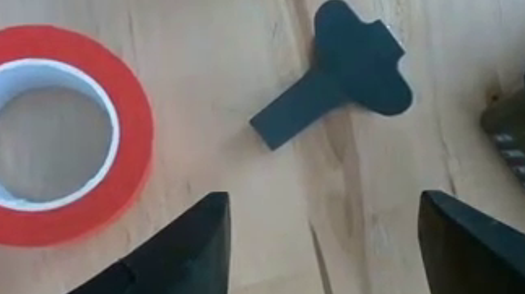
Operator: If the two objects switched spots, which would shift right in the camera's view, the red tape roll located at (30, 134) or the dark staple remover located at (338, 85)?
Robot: The red tape roll.
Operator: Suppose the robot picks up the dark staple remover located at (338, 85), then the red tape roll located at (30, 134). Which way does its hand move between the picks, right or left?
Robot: Left.
